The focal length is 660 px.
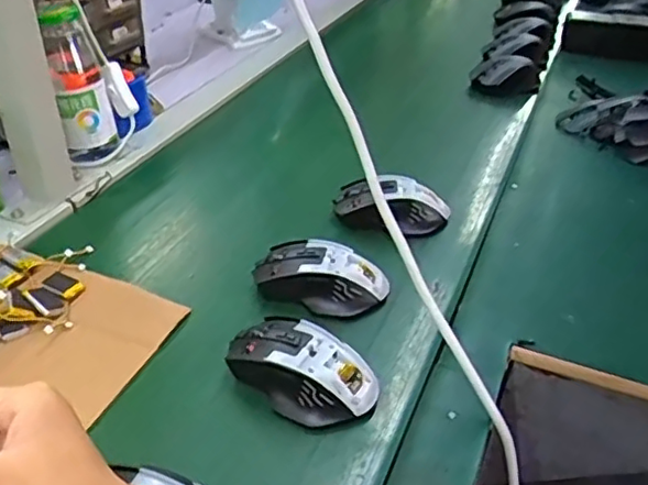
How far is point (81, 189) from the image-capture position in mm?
723

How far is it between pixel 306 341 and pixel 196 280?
0.162 metres

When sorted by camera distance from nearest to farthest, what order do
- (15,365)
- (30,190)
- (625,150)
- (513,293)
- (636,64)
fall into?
1. (15,365)
2. (513,293)
3. (30,190)
4. (625,150)
5. (636,64)

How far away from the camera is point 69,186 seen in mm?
711

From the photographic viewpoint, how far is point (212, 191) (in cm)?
97.5

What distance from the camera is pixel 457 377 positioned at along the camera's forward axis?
48.5 cm

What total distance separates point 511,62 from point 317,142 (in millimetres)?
368

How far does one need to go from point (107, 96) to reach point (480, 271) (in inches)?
18.60

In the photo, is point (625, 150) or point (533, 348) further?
point (625, 150)

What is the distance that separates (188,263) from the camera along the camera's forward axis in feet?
2.036

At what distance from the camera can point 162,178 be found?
37.08 inches

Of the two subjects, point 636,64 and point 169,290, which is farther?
point 636,64

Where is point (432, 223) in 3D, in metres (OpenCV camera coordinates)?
(0.113, -0.019, 0.680)

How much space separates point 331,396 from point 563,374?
7.80 inches

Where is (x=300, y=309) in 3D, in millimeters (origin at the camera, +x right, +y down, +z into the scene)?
(-20, 59, 576)

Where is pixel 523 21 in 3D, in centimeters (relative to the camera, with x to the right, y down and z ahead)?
(36.2, -40.1, 119.1)

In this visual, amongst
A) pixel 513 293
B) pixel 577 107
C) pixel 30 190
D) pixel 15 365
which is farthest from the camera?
pixel 577 107

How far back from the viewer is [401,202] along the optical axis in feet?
2.196

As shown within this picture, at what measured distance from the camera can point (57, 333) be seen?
0.536m

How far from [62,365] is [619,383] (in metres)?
0.432

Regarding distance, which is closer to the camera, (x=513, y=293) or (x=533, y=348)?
(x=533, y=348)

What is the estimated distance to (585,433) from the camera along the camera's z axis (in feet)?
1.820

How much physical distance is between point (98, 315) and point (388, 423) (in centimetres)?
26.0
